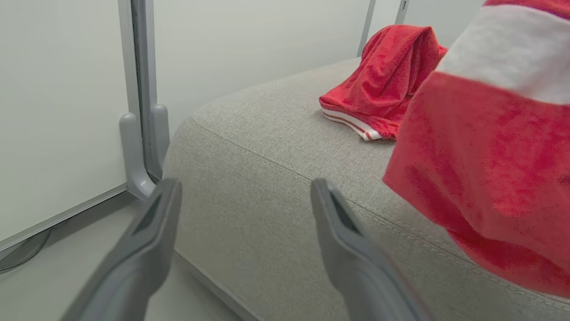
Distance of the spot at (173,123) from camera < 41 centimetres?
No

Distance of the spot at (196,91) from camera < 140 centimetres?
Yes

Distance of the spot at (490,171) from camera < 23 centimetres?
Yes

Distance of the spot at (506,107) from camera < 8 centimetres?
No

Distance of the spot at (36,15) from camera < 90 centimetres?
Yes

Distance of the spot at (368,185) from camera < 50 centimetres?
Yes

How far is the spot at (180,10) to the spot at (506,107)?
About 67.2 centimetres, straight-line.

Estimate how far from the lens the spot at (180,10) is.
It's roughly 68.5 centimetres from the lens.

